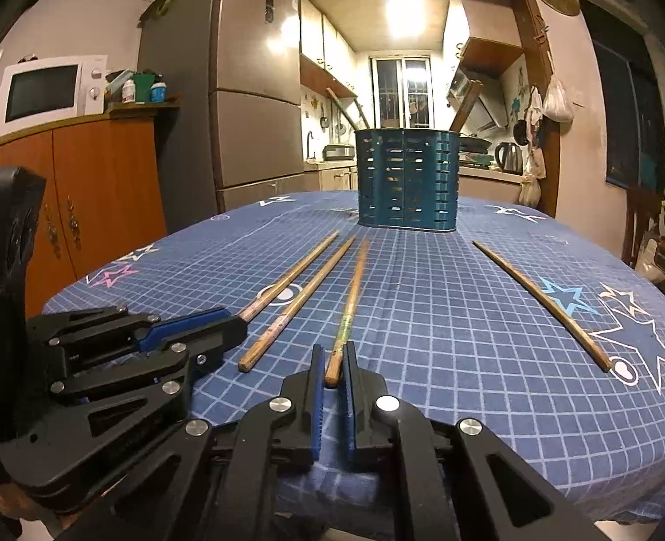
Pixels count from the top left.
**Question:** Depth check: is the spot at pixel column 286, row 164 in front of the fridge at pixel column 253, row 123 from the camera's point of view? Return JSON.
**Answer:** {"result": false}

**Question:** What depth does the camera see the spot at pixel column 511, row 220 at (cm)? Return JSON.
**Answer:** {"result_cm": 43.8}

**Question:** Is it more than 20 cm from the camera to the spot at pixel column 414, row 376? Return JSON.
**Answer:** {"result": false}

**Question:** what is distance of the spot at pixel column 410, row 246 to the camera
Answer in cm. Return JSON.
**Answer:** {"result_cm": 30.1}

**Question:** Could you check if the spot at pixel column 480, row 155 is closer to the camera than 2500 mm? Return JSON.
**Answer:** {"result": true}

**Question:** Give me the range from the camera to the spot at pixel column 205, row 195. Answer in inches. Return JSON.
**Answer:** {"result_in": 34.5}

